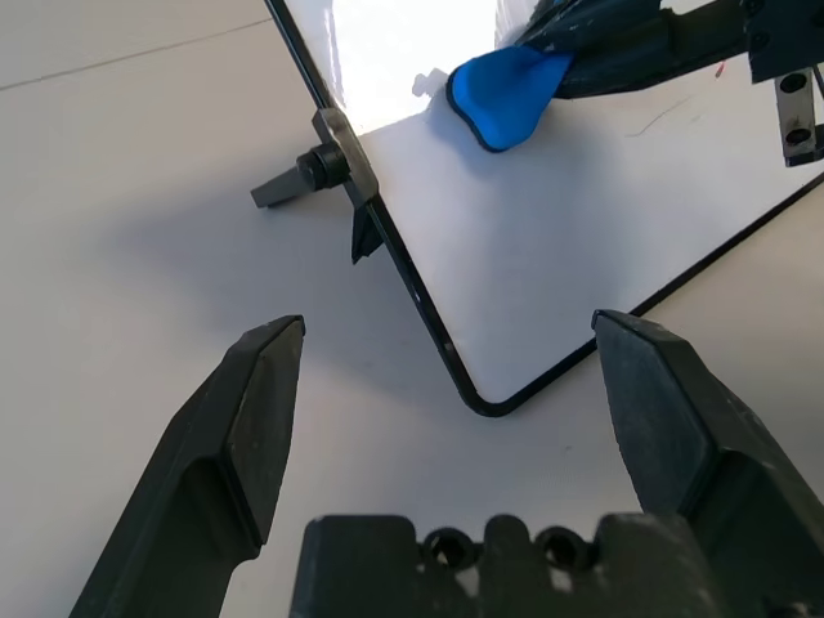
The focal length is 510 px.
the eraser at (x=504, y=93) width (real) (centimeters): 1.8
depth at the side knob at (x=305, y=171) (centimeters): 8.5
